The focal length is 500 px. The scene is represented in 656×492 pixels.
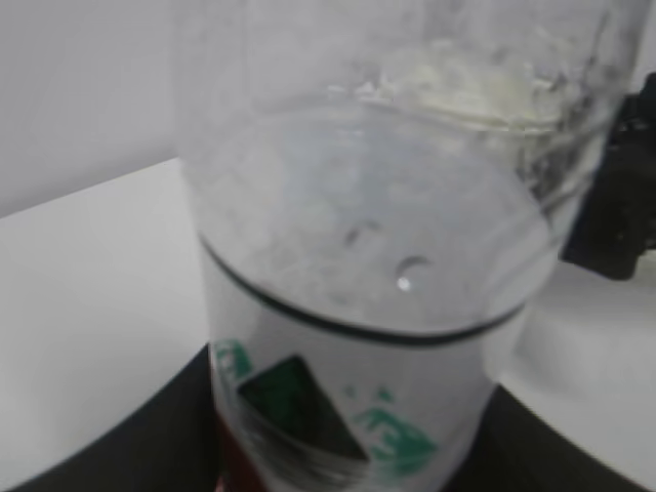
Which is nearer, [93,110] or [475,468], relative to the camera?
[475,468]

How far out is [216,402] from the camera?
0.097 m

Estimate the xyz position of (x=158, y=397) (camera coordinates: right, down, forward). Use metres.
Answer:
(-0.030, 0.030, 0.090)

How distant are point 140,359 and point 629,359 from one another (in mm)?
239

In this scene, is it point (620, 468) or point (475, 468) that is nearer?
point (475, 468)

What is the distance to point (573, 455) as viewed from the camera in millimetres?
75

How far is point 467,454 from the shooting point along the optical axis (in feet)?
0.300

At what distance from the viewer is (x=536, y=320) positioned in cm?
27.6

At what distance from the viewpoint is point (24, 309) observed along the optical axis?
0.857 feet

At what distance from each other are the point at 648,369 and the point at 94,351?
0.878 ft

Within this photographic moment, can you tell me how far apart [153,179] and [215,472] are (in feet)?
1.091

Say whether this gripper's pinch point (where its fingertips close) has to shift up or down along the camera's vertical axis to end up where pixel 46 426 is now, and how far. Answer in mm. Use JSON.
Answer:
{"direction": "down", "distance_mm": 47}

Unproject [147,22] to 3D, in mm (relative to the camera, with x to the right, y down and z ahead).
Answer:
(-136, -156, 383)

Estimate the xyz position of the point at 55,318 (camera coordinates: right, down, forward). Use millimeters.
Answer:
(-138, 45, 258)

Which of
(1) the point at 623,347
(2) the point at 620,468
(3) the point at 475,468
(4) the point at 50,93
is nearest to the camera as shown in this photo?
(3) the point at 475,468

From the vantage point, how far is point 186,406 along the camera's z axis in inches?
3.40

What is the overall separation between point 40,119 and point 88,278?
136 millimetres

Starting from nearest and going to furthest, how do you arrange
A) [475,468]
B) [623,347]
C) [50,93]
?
[475,468]
[623,347]
[50,93]

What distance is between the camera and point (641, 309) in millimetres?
290

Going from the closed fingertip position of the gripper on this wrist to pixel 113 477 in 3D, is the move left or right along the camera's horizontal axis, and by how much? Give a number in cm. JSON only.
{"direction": "left", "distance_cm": 3.0}

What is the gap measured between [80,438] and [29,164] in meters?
0.232

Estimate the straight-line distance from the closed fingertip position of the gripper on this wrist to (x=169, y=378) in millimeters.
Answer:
137

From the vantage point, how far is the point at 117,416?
209 millimetres

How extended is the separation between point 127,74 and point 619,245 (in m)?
0.349

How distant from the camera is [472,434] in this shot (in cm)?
9.0

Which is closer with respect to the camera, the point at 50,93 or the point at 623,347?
the point at 623,347

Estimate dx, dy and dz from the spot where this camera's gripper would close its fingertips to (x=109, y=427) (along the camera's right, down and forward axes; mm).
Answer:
(-90, 48, 84)
